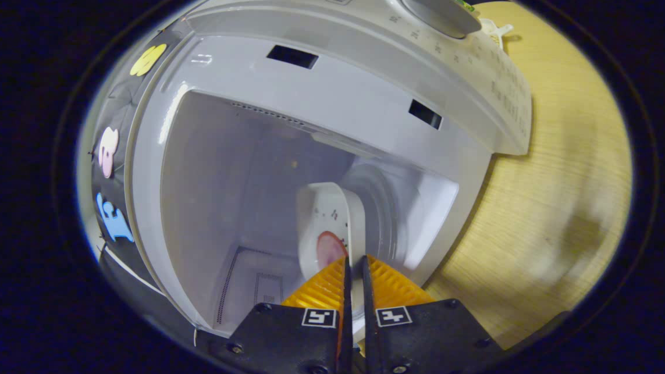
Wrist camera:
The range from the camera to the point at [436, 159] is 10.2 centimeters.
Between the point at [464, 254] and the point at [360, 105], the lens is nearest to the point at [360, 105].
As the crow flies, the point at [313, 95] to the point at [379, 267] is 12.7 centimeters.
A string stretched from the point at [436, 159] to the point at [429, 146] would measure 1.1 centimeters.
The estimated depth of the point at [379, 267] from the camera is 11.7 centimeters.
The point at [466, 240] and the point at [464, 254] sit about 1.5 centimeters from each other.
Of the point at [313, 95] and the point at [429, 146], the one in front from the camera's view is the point at [313, 95].
